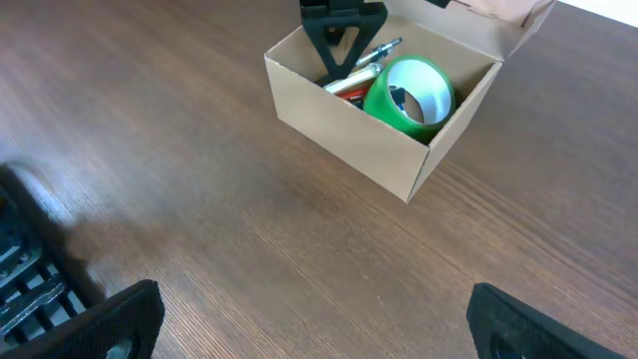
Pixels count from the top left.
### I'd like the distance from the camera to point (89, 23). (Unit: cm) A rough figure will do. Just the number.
53

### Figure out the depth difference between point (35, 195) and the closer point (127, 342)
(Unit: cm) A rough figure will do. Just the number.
29

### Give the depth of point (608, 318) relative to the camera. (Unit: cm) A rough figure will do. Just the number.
28

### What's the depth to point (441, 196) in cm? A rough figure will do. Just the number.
35

